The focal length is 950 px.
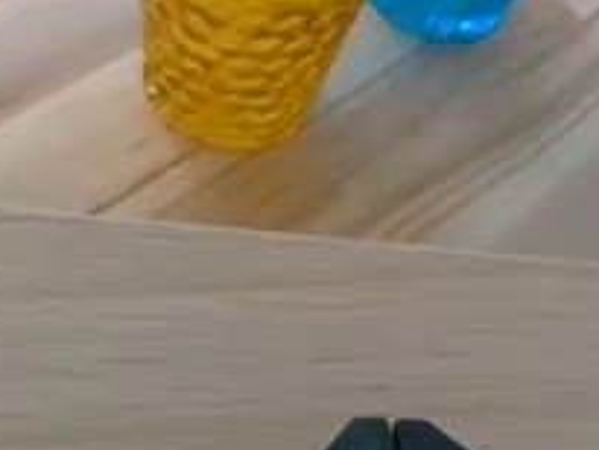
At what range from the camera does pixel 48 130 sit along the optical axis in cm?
31.6

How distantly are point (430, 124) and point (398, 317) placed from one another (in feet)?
0.741

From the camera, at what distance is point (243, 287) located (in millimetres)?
132

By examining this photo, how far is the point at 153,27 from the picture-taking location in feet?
0.986

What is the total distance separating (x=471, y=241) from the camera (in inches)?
12.92

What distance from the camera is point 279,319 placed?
131 mm

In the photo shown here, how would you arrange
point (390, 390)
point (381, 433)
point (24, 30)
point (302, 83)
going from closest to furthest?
point (381, 433), point (390, 390), point (302, 83), point (24, 30)

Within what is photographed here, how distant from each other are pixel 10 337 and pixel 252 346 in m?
0.032

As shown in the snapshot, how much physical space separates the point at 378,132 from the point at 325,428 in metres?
0.231

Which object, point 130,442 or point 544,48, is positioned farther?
point 544,48

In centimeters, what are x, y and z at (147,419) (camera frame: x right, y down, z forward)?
(-1.9, 2.5, 11.9)

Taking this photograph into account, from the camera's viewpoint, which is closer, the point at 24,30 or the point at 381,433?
the point at 381,433

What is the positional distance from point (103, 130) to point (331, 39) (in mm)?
83

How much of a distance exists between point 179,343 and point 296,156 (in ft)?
0.690

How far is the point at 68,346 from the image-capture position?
12.2 cm

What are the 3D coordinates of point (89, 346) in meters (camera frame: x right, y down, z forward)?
(-0.027, 0.016, 0.123)

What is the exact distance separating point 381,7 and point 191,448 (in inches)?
11.13

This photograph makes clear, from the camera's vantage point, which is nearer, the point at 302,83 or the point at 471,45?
the point at 302,83

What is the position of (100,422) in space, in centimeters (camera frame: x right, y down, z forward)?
(-2.5, 2.5, 11.8)

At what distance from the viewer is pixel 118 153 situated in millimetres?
316

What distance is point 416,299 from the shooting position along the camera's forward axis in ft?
0.450

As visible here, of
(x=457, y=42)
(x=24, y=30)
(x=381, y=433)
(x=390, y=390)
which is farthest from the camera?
(x=457, y=42)

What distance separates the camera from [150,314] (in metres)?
0.127
